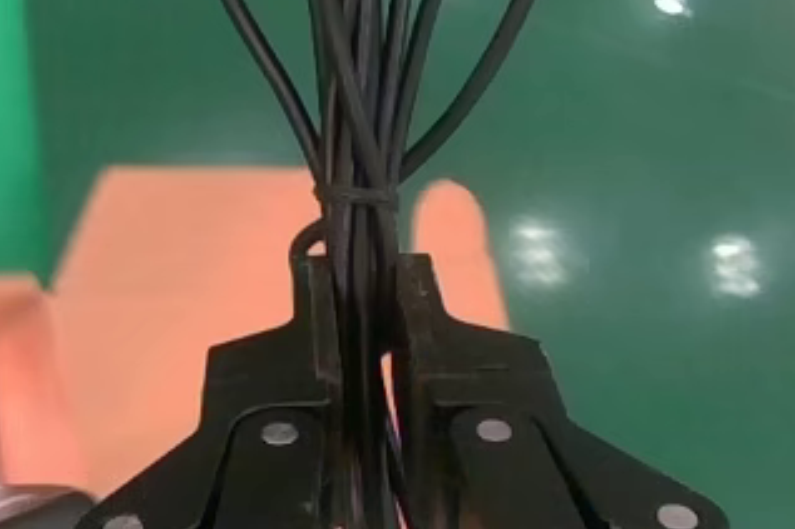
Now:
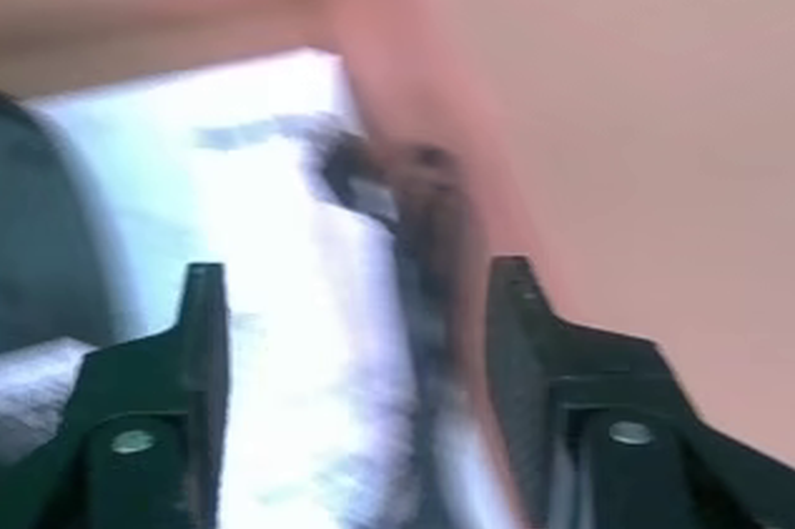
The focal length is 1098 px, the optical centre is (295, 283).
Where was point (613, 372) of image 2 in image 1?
on the gripper
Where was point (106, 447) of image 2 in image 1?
on the gripper
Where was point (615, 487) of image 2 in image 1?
on the gripper
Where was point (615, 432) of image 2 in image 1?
on the gripper
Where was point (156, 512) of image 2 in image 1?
on the gripper
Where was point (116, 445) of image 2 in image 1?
on the gripper
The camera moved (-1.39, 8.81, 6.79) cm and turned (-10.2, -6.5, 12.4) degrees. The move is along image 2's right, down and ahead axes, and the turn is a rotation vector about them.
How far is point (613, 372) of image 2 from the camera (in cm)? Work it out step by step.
In image 1: it moves with the camera, so can't triangulate
Estimated depth: about 13.3 cm
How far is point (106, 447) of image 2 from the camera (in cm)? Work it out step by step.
In image 1: it moves with the camera, so can't triangulate
Estimated depth: about 12.0 cm
